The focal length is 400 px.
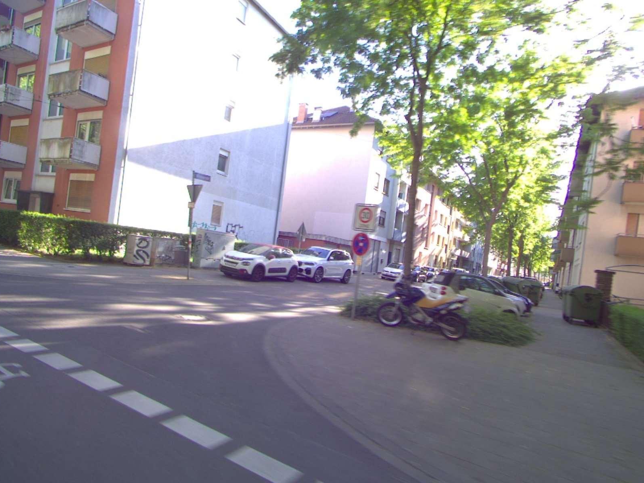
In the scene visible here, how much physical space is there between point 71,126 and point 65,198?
3.26 meters

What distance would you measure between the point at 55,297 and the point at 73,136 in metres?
13.9

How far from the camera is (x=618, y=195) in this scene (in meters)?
22.7

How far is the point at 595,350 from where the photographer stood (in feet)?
31.1

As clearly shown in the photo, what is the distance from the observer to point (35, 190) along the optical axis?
19983 mm

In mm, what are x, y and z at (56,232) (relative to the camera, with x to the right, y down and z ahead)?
(-8828, -272, 13000)

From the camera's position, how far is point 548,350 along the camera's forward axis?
885 cm

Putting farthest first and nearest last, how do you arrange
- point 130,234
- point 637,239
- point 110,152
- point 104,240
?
point 637,239
point 110,152
point 130,234
point 104,240

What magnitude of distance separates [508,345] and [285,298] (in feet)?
21.9

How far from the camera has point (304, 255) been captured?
2064cm

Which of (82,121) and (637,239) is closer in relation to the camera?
(82,121)

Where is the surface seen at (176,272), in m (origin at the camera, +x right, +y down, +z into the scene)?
(-5.40, 1.12, 14.60)

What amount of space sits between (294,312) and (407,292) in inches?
122

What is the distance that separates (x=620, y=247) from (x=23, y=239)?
28014mm

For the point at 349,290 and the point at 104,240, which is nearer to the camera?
the point at 104,240

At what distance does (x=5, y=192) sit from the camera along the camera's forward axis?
21507 millimetres

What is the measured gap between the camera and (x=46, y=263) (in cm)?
1211

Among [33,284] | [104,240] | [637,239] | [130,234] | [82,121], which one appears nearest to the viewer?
[33,284]

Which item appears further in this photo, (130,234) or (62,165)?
(62,165)

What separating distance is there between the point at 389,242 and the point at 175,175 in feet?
77.4

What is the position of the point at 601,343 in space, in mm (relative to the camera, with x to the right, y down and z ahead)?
(7558, 2668, 10894)

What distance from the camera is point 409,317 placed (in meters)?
9.42

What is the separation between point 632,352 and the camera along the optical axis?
977cm
